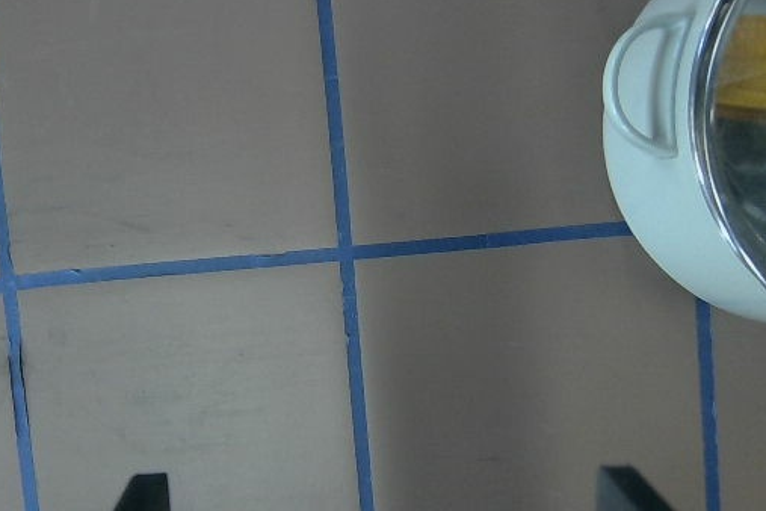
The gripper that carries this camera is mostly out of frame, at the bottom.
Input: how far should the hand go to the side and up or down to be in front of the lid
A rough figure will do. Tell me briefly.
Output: About 24 cm to the right and 10 cm up.
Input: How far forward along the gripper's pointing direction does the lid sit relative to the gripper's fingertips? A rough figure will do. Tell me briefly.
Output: About 26 cm.
